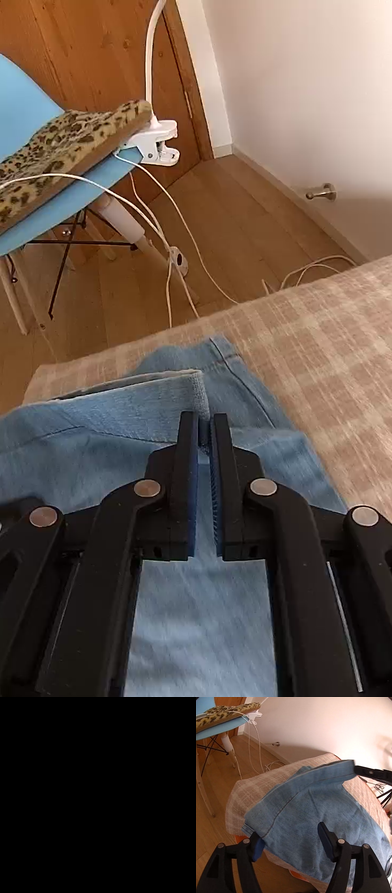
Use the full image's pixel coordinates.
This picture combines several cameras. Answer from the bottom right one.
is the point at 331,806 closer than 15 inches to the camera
Yes.

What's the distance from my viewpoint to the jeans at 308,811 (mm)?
About 145 millimeters.

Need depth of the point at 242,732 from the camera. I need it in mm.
About 960 millimeters.

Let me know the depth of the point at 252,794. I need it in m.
About 0.139 meters.

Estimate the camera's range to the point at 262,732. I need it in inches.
About 32.0 inches.

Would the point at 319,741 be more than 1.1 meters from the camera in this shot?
No.

